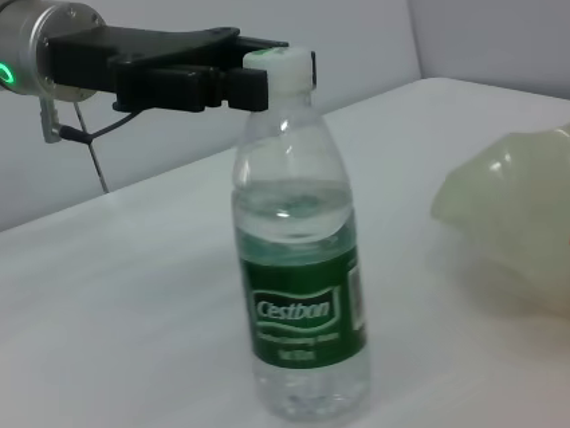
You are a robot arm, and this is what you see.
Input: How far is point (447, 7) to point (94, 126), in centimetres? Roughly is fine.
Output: 40 cm
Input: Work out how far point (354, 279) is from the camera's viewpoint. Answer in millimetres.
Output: 375 mm
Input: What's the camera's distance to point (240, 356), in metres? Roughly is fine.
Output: 0.48 m
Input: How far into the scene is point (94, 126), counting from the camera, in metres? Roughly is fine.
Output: 0.83 m
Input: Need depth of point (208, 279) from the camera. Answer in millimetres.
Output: 592 mm
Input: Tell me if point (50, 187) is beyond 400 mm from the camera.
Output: yes
